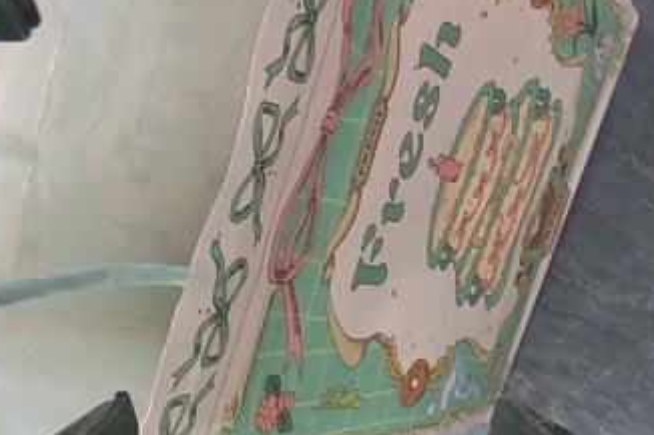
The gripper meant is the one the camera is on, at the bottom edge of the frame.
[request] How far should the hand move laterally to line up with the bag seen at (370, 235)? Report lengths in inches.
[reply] right 0.6 inches
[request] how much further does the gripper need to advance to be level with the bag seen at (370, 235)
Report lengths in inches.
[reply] 3.0 inches
